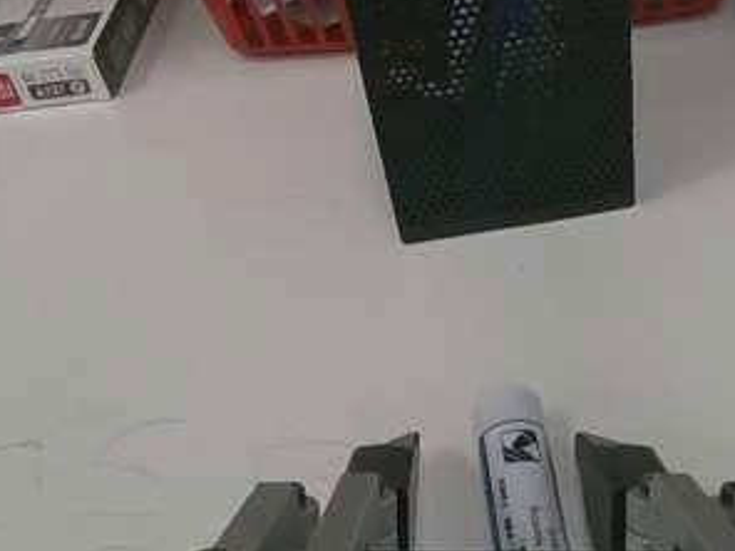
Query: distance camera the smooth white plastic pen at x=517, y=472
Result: It's roughly 21.0 cm from the lens.
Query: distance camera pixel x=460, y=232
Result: It's roughly 29.1 cm from the lens.
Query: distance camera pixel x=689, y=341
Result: It's roughly 24.6 cm from the lens.
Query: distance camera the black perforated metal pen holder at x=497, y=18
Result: It's roughly 24.4 cm from the lens.
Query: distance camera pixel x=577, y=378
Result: It's roughly 24.5 cm from the lens.
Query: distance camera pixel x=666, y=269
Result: It's roughly 26.6 cm from the lens.
